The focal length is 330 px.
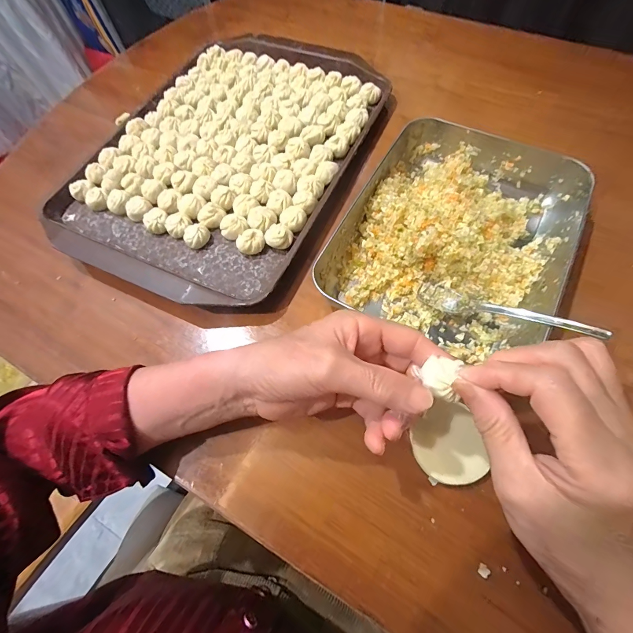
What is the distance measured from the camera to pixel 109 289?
35.3 cm

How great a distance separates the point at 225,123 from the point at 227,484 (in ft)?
1.355

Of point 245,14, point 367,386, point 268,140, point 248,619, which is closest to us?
point 367,386

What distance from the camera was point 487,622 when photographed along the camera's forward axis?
0.229m

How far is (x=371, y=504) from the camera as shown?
261 millimetres

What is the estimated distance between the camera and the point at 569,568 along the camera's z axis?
0.157 m

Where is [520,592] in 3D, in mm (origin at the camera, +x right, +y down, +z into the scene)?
(144, 195, 233)

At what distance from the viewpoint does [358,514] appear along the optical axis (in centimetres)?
25.9

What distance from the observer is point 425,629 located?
8.99 inches

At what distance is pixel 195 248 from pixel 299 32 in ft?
1.523

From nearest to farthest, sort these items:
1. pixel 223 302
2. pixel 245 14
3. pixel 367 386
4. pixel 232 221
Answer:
pixel 367 386, pixel 223 302, pixel 232 221, pixel 245 14

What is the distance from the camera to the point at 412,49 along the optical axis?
0.542 meters

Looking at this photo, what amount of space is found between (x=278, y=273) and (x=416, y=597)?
0.280 m

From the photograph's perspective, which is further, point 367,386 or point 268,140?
point 268,140

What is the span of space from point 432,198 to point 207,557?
54.1 centimetres

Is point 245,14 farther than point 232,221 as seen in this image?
Yes

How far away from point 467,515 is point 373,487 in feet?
0.236

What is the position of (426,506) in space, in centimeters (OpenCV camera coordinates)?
(8.6, 14.8, 25.7)

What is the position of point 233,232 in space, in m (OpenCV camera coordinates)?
(-0.088, -0.089, 0.348)

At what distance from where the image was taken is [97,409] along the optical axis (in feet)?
0.768

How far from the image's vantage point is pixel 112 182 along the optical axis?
1.269 ft

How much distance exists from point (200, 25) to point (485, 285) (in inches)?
25.51

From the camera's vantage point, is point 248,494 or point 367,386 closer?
point 367,386
